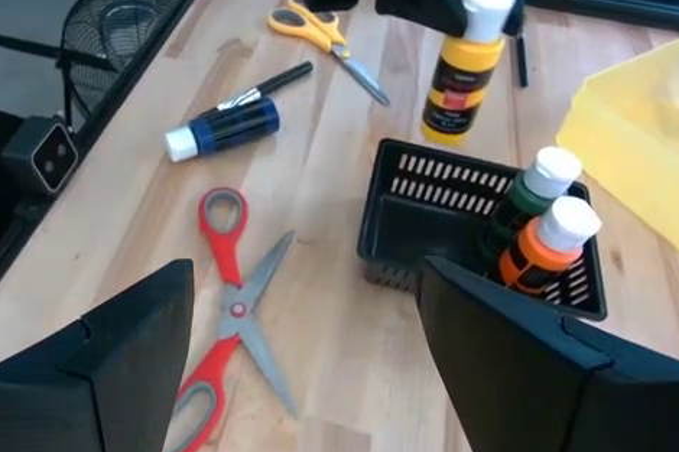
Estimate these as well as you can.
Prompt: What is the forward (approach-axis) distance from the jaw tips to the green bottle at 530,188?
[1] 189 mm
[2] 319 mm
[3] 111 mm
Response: 1

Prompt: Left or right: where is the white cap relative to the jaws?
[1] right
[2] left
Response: 1

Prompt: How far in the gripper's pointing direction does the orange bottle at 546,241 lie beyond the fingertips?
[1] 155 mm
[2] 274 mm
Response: 1

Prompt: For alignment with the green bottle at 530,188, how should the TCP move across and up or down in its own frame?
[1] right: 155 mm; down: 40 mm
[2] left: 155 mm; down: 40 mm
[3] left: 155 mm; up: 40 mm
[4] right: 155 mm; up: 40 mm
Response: 1

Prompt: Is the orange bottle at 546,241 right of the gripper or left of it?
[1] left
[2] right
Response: 2

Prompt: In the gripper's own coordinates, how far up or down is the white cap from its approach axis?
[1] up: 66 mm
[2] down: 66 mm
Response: 1

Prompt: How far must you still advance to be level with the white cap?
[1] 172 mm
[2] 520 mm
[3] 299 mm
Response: 1

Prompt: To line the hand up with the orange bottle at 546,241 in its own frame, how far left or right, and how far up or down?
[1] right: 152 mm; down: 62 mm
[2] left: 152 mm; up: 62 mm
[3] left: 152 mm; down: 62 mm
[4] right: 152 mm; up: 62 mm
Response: 1

